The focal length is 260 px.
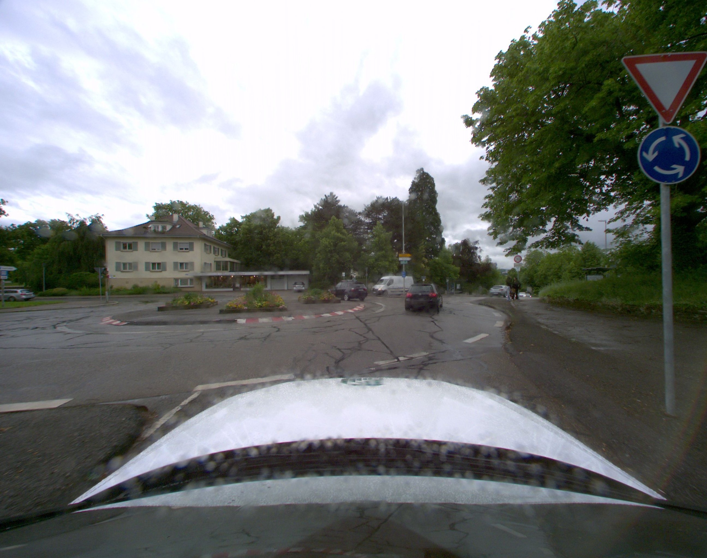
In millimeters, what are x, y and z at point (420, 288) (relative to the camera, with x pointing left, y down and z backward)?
(-3450, 614, -14671)

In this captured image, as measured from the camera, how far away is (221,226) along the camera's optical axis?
5966 centimetres

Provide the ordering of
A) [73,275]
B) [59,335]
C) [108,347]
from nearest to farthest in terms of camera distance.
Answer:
1. [108,347]
2. [59,335]
3. [73,275]

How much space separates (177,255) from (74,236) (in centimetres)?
1496

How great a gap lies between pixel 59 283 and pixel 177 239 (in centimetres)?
1700

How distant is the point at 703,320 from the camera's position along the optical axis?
7534mm

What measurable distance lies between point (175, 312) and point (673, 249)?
23179mm

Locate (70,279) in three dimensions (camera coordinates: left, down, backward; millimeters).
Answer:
(42664, 369, -39153)

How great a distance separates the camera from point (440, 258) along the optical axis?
49368 millimetres

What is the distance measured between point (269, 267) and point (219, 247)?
1043cm

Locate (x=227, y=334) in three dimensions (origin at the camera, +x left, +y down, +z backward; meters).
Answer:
(3.88, 1.69, -7.85)

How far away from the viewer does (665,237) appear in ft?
38.3

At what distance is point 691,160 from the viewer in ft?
9.17

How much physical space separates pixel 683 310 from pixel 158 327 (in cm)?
1731

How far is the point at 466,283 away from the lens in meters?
56.1

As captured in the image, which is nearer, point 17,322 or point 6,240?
point 17,322

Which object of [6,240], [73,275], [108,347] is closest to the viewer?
[108,347]

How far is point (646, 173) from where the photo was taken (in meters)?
2.77

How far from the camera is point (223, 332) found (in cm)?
840

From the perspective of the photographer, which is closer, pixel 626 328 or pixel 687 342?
pixel 687 342

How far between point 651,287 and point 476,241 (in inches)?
1954

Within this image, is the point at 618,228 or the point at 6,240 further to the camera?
the point at 6,240

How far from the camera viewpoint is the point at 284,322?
10292mm
